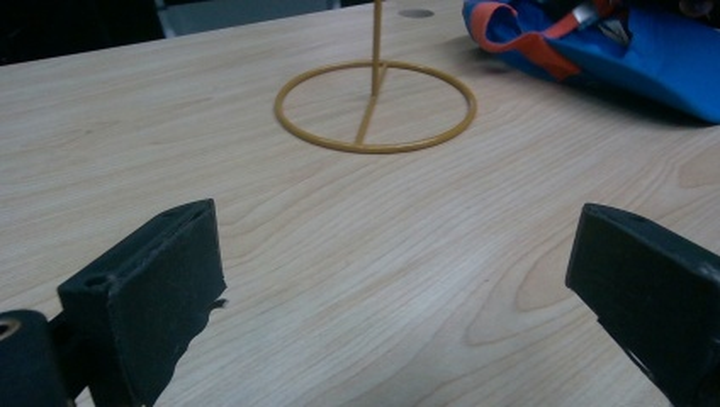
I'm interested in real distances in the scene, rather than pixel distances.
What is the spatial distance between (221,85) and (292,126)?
0.376 ft

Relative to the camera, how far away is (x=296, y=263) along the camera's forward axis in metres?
0.174

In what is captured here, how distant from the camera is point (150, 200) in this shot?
0.211 m

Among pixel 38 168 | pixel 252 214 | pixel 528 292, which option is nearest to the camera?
pixel 528 292

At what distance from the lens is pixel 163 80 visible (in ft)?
1.125

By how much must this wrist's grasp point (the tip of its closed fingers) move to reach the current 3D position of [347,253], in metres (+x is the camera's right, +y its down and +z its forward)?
(-0.016, 0.016, 0.065)

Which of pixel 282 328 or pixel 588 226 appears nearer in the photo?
pixel 588 226

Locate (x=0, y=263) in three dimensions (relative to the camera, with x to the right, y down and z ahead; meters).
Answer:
(-0.173, 0.029, 0.176)

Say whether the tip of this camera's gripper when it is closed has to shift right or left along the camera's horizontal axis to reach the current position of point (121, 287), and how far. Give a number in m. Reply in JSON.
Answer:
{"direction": "left", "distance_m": 0.047}

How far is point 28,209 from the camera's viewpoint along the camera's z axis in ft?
0.676

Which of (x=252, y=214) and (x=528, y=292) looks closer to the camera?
(x=528, y=292)

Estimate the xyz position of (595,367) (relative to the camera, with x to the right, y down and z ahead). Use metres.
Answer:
(0.086, 0.060, 0.135)

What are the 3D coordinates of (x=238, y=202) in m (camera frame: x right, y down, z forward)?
(-0.069, -0.001, 0.209)

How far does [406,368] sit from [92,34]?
5.437 feet

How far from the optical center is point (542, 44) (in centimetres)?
31.3

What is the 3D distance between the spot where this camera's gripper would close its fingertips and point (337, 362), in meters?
0.060

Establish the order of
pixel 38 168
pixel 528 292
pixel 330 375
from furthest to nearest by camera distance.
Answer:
pixel 38 168 → pixel 528 292 → pixel 330 375

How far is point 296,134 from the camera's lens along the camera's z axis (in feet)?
0.857

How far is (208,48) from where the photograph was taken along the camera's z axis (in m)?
0.410

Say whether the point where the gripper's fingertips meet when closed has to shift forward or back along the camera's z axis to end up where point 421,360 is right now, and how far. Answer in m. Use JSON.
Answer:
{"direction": "forward", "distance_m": 0.024}

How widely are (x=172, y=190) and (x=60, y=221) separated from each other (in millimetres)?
58

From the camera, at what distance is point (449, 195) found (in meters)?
0.211

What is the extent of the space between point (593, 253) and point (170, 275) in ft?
0.300

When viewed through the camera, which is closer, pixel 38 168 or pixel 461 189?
pixel 461 189

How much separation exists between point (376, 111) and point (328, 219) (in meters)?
0.128

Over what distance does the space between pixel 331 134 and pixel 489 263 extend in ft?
0.471

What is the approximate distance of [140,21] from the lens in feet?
4.670
